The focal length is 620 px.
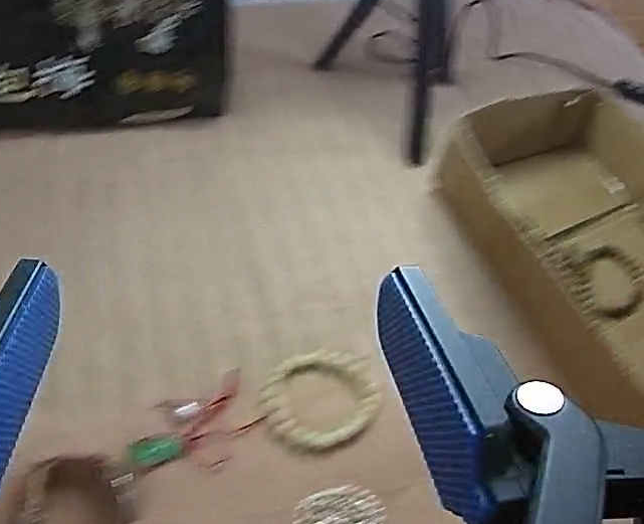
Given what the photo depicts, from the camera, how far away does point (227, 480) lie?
1.009ft

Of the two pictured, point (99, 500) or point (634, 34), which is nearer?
point (99, 500)

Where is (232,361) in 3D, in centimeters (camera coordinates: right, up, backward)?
(-4.9, -5.8, -35.0)

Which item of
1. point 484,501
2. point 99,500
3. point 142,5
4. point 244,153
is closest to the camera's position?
point 484,501

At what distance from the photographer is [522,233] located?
35.9 cm

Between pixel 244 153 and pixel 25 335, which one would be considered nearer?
pixel 25 335

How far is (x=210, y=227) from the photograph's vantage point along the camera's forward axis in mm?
405

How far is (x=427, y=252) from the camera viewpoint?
420 mm

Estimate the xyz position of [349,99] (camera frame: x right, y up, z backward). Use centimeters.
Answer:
(2.4, 13.6, -51.1)

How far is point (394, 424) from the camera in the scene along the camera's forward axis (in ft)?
1.123

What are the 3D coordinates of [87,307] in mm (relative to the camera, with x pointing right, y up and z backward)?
(-137, -31, -352)

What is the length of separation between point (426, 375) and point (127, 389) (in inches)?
10.43

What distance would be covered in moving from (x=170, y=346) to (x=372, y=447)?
0.417 feet

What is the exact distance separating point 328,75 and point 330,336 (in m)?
0.259

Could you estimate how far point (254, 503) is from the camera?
11.94 inches

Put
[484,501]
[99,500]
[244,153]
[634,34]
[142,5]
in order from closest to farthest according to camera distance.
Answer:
[484,501], [99,500], [142,5], [244,153], [634,34]

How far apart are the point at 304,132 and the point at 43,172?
20.1cm

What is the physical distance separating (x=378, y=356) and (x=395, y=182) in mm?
147

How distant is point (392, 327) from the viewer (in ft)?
0.375

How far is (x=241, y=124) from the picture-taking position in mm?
469

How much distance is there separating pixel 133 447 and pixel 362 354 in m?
0.140

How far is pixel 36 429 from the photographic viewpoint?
300mm
